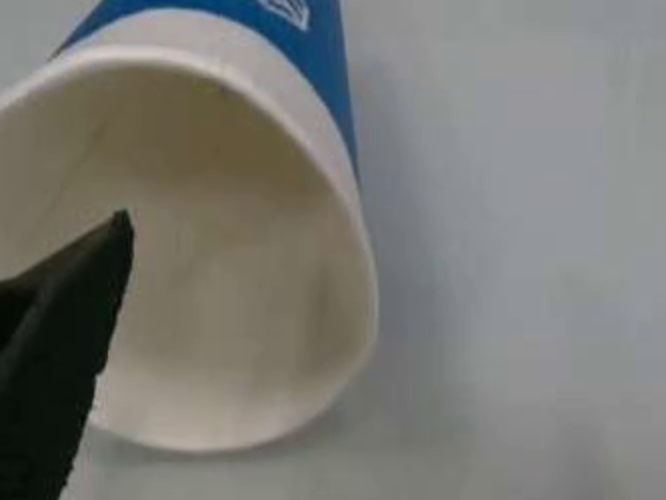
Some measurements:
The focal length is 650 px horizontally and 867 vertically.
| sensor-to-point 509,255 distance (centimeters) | 17.7 |
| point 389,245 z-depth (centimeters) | 18.7 |
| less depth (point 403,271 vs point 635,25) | point 403,271 |
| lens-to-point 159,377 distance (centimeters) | 16.5 |
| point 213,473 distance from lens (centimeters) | 15.9 |
